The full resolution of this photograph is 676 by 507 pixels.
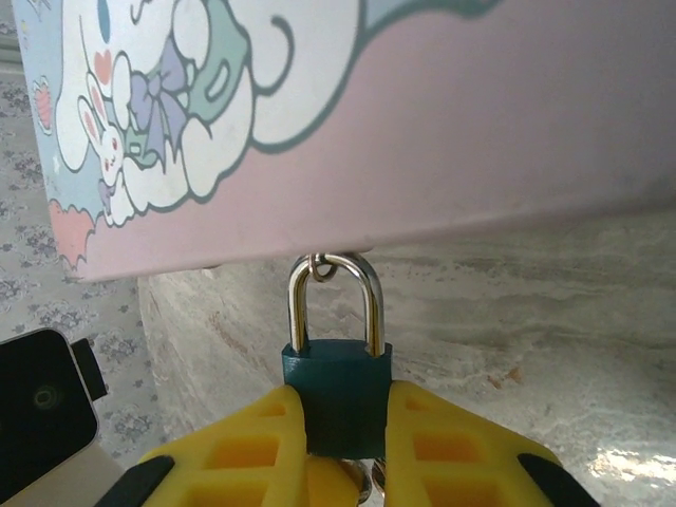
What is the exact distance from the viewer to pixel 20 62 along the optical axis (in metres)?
0.59

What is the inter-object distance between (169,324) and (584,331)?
16.88 inches

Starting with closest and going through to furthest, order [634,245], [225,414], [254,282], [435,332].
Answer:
[634,245]
[435,332]
[254,282]
[225,414]

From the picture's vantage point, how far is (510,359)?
0.378ft

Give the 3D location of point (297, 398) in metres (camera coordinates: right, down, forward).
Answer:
(-0.009, 0.030, 0.085)

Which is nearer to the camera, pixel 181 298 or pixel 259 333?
pixel 259 333

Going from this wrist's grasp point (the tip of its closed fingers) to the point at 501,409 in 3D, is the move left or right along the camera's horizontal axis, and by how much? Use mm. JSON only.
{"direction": "right", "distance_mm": 46}

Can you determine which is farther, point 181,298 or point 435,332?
point 181,298

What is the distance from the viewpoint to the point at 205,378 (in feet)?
1.20

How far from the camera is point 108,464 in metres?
0.12

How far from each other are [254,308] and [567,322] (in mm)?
191

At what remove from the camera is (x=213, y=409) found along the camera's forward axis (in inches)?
14.10

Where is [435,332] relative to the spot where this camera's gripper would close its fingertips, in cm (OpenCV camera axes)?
(3.1, -0.9, 4.3)

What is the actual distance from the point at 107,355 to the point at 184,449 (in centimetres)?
63.0

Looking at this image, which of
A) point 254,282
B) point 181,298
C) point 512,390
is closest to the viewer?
point 512,390

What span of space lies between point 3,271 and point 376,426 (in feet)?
2.19

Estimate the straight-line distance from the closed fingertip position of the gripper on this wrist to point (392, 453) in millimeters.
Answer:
31

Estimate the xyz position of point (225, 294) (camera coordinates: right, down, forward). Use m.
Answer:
(-0.081, 0.029, 0.293)

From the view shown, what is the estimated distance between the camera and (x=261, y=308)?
0.25m

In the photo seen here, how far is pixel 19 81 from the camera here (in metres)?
0.61

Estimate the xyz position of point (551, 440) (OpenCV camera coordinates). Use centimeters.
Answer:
(5.6, 5.0, 10.8)

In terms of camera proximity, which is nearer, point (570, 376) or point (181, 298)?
point (570, 376)

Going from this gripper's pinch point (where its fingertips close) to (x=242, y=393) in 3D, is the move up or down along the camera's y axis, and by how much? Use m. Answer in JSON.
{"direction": "down", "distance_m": 0.064}

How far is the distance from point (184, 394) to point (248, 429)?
41.3 cm

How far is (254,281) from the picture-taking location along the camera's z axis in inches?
9.85

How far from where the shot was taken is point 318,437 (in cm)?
8.9

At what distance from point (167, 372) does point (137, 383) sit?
16.0 cm
